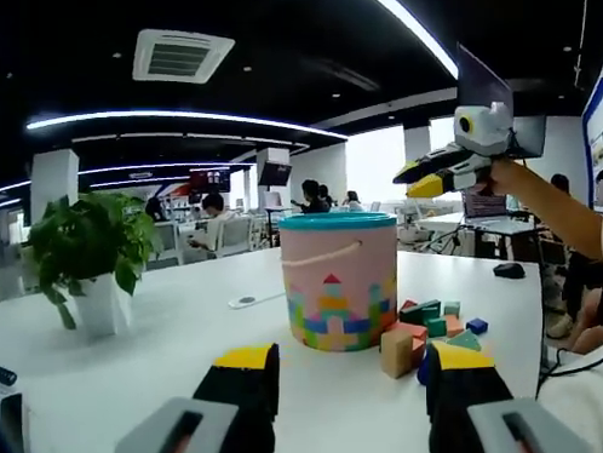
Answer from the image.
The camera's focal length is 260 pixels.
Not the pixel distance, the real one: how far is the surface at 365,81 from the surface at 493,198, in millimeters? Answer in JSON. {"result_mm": 3330}
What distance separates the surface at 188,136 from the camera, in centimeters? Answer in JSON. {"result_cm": 499.4}
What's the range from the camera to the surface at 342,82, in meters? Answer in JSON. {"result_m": 3.547}
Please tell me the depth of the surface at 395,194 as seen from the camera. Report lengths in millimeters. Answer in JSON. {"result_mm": 5042}
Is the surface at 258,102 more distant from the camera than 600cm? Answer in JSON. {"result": false}
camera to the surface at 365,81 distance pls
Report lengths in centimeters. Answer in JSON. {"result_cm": 347.1}
